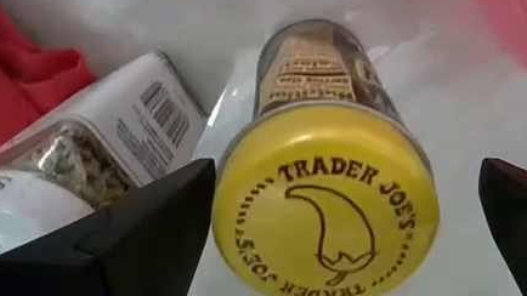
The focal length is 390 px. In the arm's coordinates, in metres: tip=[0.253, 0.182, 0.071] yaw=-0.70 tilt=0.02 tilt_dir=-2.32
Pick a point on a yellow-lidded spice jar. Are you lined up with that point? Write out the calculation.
Yellow-lidded spice jar: at (326, 208)
Going straight down, the gripper lands at: (352, 178)
Error right in the image ≈ -0.008 m
Error up in the image ≈ 0.013 m (as if seen from straight overhead; perspective puts the point's pixel below the landing spot)
Image right, in the arm's axes = (cos(yaw), sin(yaw)) = (cos(-0.70), sin(-0.70)) = (0.765, -0.644)
Image up, in the arm's axes = (-sin(yaw), cos(yaw)) = (0.644, 0.765)
Move = error right * image right + error up * image up = -0.008 * (0.765, -0.644) + 0.013 * (0.644, 0.765) = (0.002, 0.015) m
Target = tip + move = (0.253, 0.182) + (0.002, 0.015) = (0.255, 0.197) m
Distance to move = sqrt(0.002^2 + 0.015^2) = 0.015 m
Lined up (within 0.02 m)? 0.015 < 0.02, so yes
